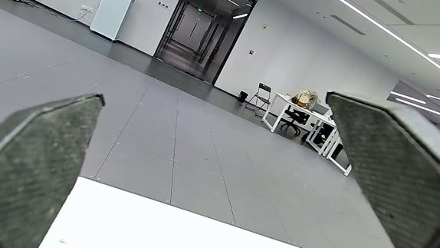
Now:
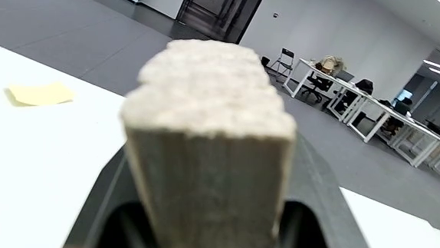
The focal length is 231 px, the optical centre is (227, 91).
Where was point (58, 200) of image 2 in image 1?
out of view
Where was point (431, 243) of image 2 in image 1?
out of view
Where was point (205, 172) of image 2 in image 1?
out of view
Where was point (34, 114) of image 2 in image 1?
out of view
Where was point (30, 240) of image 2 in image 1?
out of view
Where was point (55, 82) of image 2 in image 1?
out of view
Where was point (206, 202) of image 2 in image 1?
out of view
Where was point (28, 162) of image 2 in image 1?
out of view
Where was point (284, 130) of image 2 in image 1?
moved
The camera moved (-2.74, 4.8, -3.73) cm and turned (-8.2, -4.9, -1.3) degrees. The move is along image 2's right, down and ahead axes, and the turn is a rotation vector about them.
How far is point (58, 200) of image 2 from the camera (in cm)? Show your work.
Same point in image 1: out of view, so can't triangulate
Estimated depth: about 25.2 cm
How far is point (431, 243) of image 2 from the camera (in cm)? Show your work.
Same point in image 1: out of view, so can't triangulate
Estimated depth: about 57.8 cm
